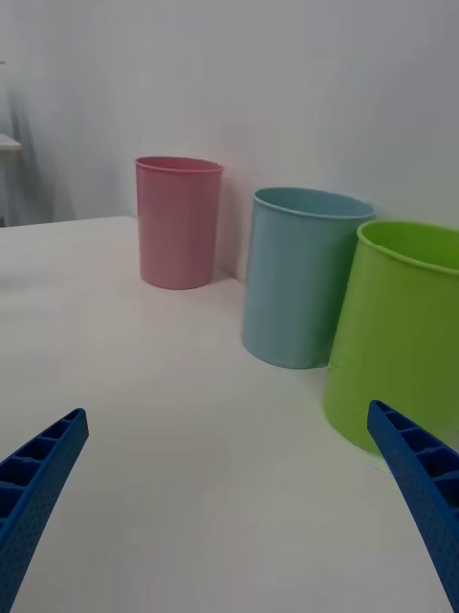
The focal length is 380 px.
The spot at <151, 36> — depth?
825 mm
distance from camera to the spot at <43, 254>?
814 mm
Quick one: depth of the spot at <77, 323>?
586 mm
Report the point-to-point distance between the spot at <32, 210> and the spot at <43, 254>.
1354 mm
